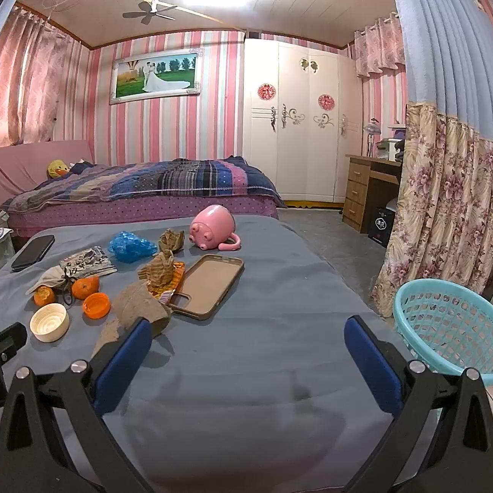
Prompt: Which one is deeper in the image, the pink pig mug located at (213, 226) or the white wardrobe located at (302, 94)?
Response: My answer is the white wardrobe.

Prompt: How far from the white wardrobe located at (302, 94) is the tan phone case located at (207, 281) in cm?
Response: Straight line: 281.5 centimetres.

Prompt: how wide would u say the pink pig mug located at (213, 226) is
Give it in cm.
Response: Around 9.1 centimetres across.

